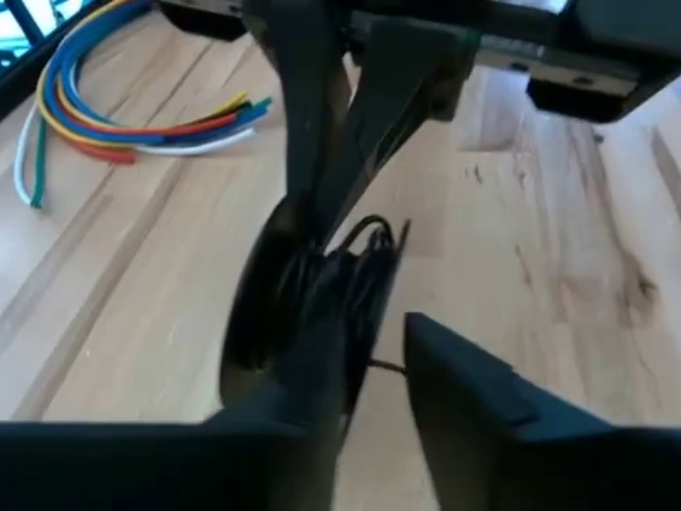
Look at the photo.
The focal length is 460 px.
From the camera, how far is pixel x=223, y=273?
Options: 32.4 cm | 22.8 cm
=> 22.8 cm
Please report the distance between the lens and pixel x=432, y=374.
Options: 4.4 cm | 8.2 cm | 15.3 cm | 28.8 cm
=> 8.2 cm
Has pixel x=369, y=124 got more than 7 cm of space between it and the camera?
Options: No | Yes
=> Yes
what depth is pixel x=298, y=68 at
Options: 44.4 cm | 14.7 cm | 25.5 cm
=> 14.7 cm
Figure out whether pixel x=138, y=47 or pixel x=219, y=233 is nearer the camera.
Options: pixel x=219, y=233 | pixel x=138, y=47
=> pixel x=219, y=233
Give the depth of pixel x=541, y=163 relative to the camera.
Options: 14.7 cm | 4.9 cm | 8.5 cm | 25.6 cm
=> 25.6 cm
